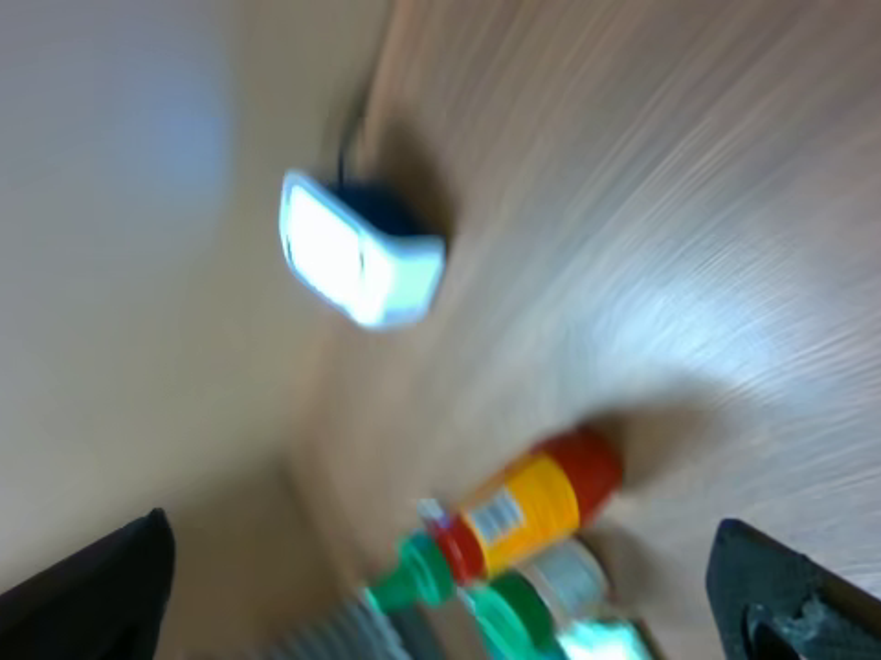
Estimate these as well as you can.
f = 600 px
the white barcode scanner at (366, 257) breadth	0.11 m
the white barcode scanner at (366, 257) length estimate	0.16 m
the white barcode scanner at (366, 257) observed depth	0.46 m
